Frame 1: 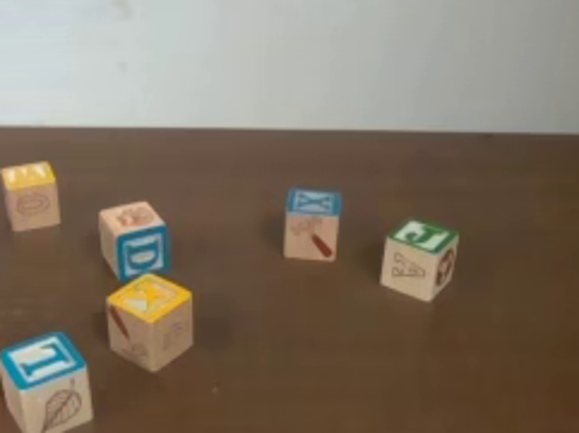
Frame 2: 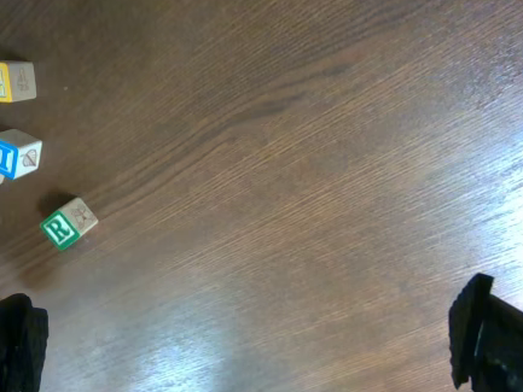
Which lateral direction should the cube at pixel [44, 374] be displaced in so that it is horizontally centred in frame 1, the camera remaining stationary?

right

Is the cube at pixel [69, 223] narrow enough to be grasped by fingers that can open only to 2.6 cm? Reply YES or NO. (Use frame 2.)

NO

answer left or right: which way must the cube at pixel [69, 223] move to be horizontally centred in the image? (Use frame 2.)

right

